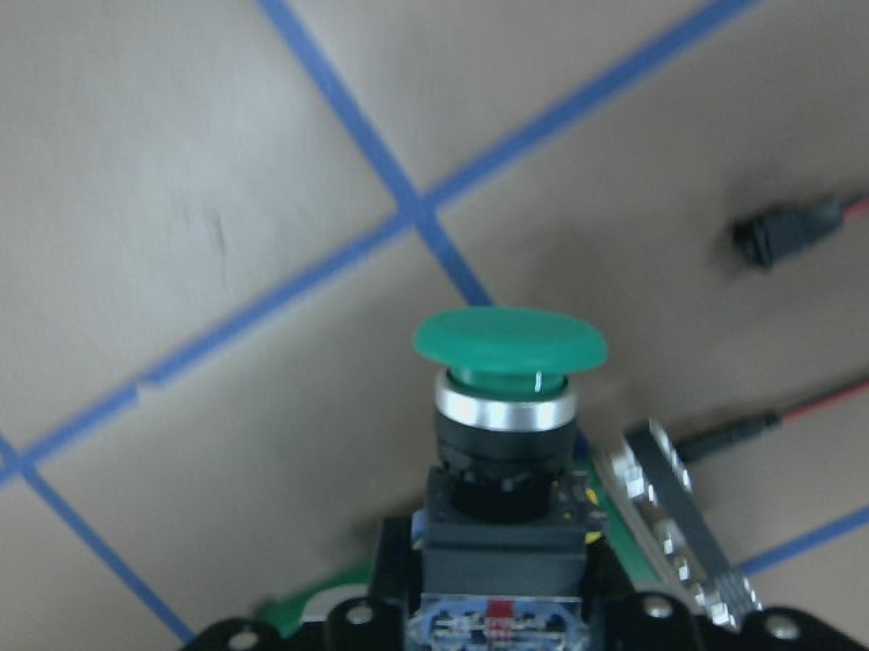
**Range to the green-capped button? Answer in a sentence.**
The camera is separated from the green-capped button by 13.5 centimetres.

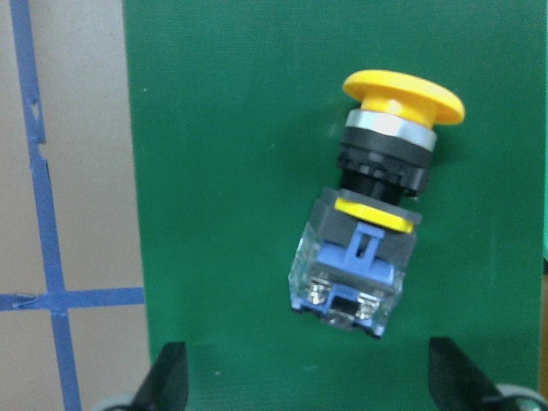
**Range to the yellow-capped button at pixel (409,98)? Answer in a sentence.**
The camera is separated from the yellow-capped button at pixel (409,98) by 11.7 centimetres.

